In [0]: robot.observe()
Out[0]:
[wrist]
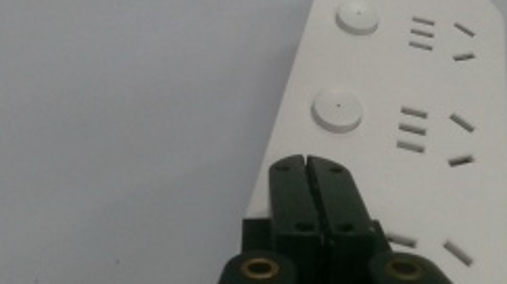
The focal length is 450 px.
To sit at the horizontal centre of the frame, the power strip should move left.
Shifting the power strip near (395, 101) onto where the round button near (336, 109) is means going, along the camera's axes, 18 mm to the left, 3 mm down and 6 mm back.
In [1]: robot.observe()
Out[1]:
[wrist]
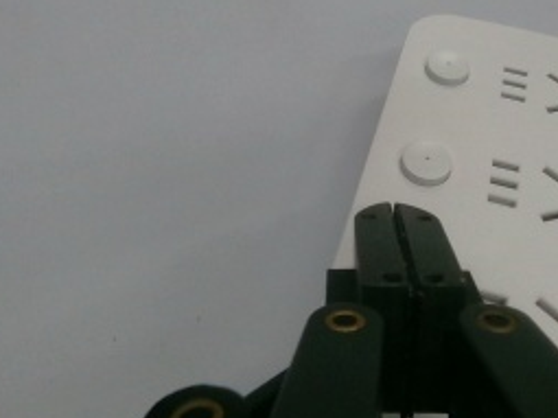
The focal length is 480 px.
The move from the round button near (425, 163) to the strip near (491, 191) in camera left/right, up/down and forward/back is 18 mm to the right, 8 mm down and 2 mm back.
